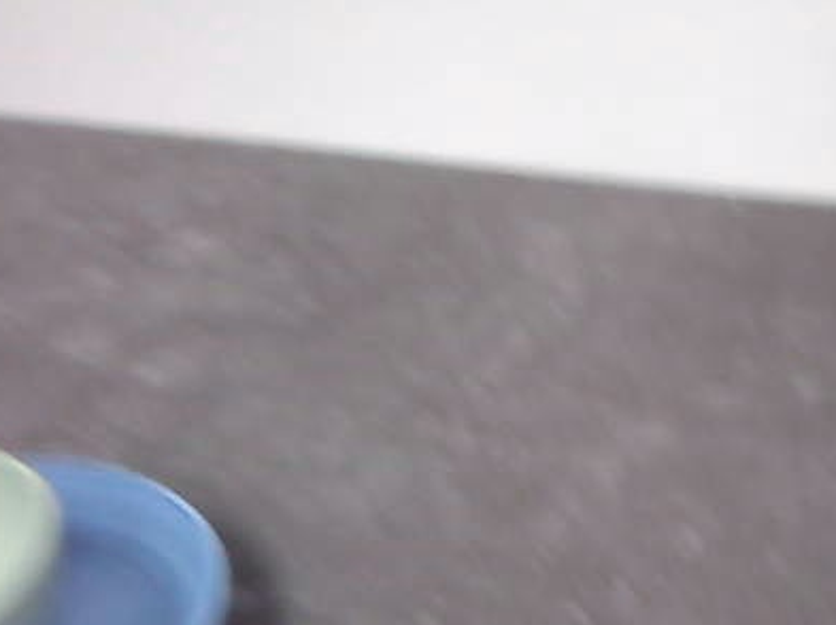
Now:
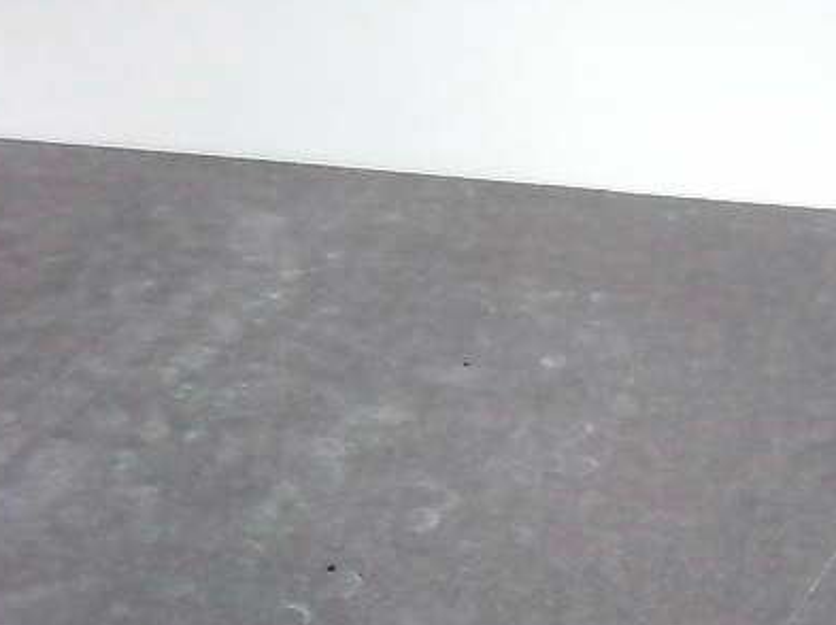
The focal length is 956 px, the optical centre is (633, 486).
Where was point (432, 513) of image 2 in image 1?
[696, 536]
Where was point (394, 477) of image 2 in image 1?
[660, 496]
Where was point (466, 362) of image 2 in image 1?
[728, 385]
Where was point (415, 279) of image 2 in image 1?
[683, 298]
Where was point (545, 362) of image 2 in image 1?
[803, 389]
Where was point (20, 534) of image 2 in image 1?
[360, 526]
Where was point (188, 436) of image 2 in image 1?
[488, 447]
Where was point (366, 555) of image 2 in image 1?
[637, 571]
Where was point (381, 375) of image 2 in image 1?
[651, 395]
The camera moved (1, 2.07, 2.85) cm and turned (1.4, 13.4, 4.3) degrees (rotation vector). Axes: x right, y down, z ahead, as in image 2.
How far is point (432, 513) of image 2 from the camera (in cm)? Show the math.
In image 1: (696, 536)
Lens distortion: small
Corrected for the turn = (696, 536) rotated by (-1.4, -13.4, -4.3) degrees = (475, 564)
Shift in y = 564 − 513 = 51 px
Pixels from centre = 564 − 486 = 78 px
Depth = (focal length × move down − pixels from centre × move ahead) / shift = (956 × 2.07 − 78 × 2.85) / 51 = (1978.92 − 222.3) / 51 = 1756.62 / 51 = 34.4 cm
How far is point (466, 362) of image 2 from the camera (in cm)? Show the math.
In image 1: (728, 385)
Lens distortion: small
Corrected for the turn = (728, 385) rotated by (-1.4, -13.4, -4.3) degrees = (497, 410)
Shift in y = 410 − 362 = 48 px
Pixels from centre = 410 − 486 = -76 px
Depth = (focal length × move down − pixels from centre × move ahead) / shift = (956 × 2.07 − (-76) × 2.85) / 48 = (1978.92 − (-216.6)) / 48 = 2195.52 / 48 = 45.7 cm
